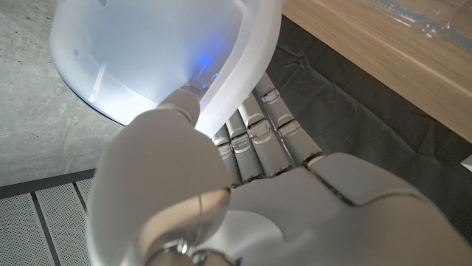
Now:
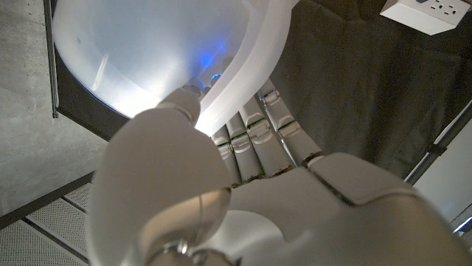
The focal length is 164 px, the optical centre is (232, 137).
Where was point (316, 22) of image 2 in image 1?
[380, 142]
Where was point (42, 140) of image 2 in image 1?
[110, 128]
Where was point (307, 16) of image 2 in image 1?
[371, 133]
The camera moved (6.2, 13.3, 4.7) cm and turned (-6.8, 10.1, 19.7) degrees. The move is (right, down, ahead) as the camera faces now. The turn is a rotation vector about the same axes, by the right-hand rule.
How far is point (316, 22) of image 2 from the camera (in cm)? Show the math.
Same point in image 1: (380, 142)
Lens distortion: small, but non-square pixels can throw off triangulation
Depth ≈ 47.8 cm
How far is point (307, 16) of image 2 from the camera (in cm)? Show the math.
Same point in image 1: (371, 133)
Lens distortion: small, but non-square pixels can throw off triangulation
Depth ≈ 47.8 cm
